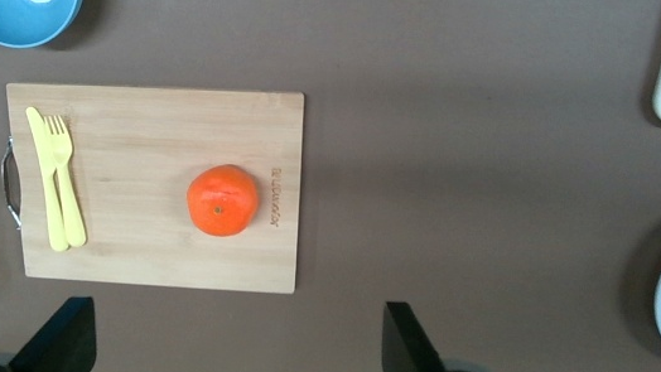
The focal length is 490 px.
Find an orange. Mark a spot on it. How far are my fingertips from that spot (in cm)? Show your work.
Where the fingertips would meet: pixel (239, 329), depth ≈ 16.4 cm
Orange: pixel (222, 196), depth ≈ 50.0 cm
Forward = object depth - fingertip depth = 50.0 - 16.4 = 33.6 cm
Right of the fingertips ≈ -3.8 cm
Down from the fingertips ≈ -0.9 cm
Straight-line distance = √(forward² + right² + down²) = √(33.6² + (-3.8)² + (-0.9)²) = 33.8 cm
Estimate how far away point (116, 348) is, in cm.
62.8
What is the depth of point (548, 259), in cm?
57.0
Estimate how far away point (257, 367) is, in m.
0.624
